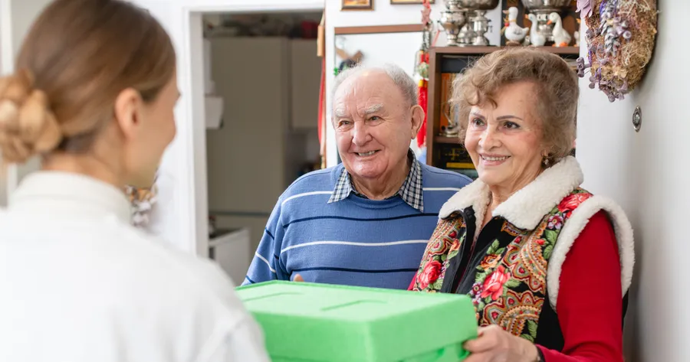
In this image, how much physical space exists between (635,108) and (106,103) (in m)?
1.07

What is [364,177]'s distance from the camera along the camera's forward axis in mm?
1953

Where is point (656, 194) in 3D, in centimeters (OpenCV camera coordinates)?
(56, 2, 133)

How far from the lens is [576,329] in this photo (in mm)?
1235

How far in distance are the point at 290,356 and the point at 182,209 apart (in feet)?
12.0

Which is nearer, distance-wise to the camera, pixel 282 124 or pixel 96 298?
pixel 96 298

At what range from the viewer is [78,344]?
0.77 m

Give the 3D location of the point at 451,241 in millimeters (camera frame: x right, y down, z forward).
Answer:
(224, 127, 1549)

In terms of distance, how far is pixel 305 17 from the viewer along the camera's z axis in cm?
637

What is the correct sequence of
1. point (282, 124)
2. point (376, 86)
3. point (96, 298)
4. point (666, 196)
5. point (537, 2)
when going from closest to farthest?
point (96, 298) → point (666, 196) → point (376, 86) → point (537, 2) → point (282, 124)

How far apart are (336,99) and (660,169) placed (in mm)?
987

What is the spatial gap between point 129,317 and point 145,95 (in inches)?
10.4

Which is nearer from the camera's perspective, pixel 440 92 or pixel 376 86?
pixel 376 86

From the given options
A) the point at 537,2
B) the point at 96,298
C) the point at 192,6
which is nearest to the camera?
the point at 96,298

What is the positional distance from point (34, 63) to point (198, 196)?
381cm

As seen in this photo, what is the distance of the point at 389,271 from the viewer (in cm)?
186

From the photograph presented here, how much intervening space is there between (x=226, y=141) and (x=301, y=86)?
79 centimetres

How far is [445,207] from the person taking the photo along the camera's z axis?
1.61 metres

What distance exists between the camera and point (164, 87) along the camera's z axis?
893 millimetres

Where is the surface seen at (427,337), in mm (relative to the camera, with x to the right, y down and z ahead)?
(115, 219, 1026)

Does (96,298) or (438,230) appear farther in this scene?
(438,230)

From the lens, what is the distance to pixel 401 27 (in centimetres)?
404

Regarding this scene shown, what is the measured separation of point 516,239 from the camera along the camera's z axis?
1.35 metres
